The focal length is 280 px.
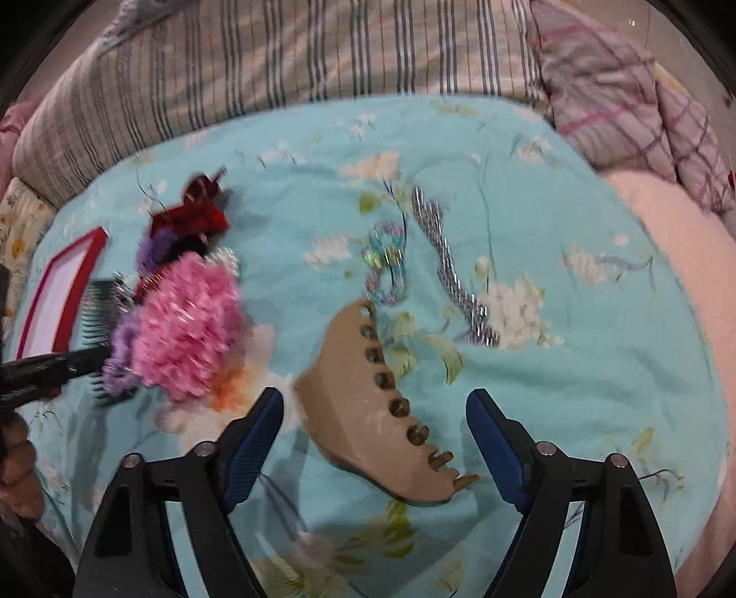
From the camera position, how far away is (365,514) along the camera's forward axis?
0.103 m

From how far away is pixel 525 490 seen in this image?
62mm

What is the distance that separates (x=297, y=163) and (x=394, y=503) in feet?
1.048

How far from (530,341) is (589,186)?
24.8cm

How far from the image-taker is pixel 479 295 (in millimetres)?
176

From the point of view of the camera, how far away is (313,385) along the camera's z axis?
0.129 meters

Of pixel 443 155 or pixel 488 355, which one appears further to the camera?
pixel 443 155

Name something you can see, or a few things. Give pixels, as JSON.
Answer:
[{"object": "comb", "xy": [99, 299]}, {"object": "silver chain", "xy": [451, 276]}]

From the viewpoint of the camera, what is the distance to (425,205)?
22.6 cm

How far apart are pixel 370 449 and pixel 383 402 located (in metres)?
0.022

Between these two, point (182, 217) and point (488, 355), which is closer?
point (488, 355)

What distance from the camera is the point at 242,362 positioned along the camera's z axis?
0.164m

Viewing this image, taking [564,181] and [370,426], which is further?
[564,181]

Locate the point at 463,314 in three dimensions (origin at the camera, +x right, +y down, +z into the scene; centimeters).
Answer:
(5.6, -0.1, 17.0)

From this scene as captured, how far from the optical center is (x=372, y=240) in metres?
0.210

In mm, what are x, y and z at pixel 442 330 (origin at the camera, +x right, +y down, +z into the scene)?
(41, 9, 165)

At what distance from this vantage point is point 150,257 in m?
0.220

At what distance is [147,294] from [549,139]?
514mm
